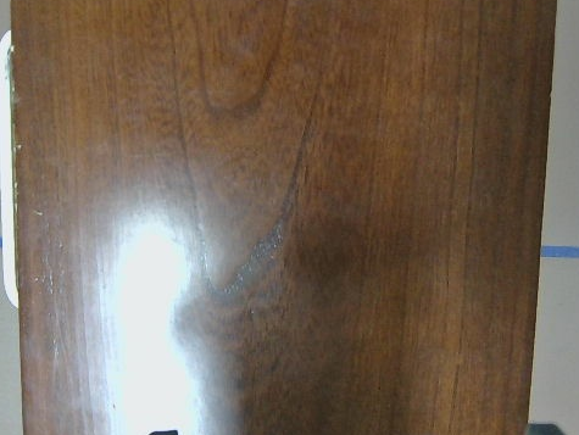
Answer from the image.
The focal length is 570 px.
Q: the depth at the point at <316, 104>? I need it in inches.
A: Roughly 10.7 in.
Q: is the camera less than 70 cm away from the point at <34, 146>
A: Yes.
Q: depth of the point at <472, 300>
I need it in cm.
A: Roughly 27.8 cm.
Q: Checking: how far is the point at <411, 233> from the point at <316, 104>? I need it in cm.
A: Roughly 7.8 cm.
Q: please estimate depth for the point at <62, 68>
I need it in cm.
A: Roughly 27.2 cm.
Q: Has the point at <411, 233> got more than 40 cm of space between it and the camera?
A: No.
